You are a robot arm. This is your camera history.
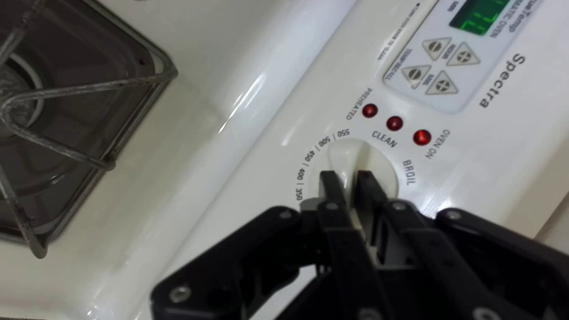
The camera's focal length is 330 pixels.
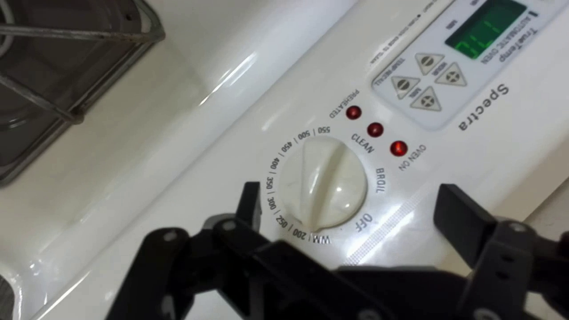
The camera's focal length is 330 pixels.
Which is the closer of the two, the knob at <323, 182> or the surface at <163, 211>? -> knob at <323, 182>
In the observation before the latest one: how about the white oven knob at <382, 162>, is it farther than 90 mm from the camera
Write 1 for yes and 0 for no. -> 1
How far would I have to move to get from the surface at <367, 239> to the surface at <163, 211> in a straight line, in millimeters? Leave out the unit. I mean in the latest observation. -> 138
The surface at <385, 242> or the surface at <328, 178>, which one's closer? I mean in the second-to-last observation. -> surface at <385, 242>
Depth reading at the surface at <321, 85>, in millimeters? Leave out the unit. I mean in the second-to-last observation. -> 224
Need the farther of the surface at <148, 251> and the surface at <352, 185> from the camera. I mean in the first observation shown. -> surface at <148, 251>
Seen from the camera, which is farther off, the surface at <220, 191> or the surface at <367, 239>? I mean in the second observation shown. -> surface at <220, 191>
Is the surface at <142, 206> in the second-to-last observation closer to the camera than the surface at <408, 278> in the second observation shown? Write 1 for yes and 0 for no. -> 0
